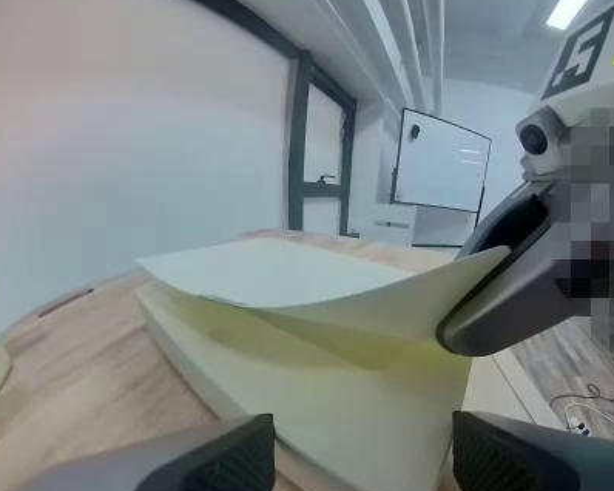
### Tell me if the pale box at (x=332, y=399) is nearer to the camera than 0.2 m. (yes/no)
yes

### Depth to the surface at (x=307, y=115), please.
1.62 m

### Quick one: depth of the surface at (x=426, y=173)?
2.09 m

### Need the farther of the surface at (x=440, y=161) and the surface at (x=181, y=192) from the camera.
the surface at (x=440, y=161)

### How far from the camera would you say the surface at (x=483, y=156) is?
2.12 m

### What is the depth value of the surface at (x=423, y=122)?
1.97 m

